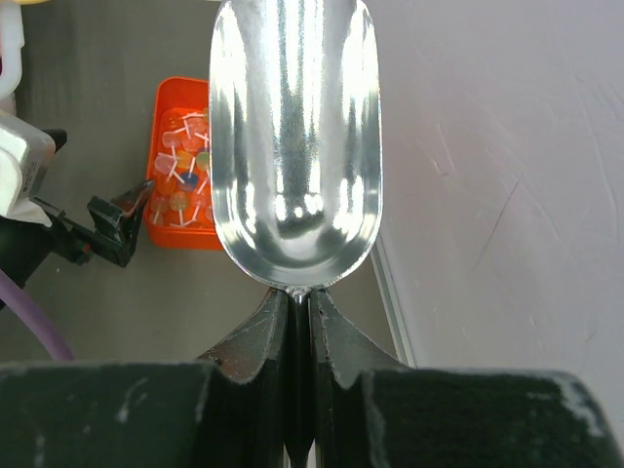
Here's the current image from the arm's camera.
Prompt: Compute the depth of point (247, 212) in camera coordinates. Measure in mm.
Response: ~129 mm

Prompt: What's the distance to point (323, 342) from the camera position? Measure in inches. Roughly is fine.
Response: ~3 in

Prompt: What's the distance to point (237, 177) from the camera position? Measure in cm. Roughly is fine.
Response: ~13 cm

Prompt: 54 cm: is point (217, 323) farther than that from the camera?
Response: No

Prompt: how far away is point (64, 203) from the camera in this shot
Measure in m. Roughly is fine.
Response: ~0.41 m

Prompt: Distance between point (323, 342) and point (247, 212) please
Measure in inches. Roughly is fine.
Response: ~2 in

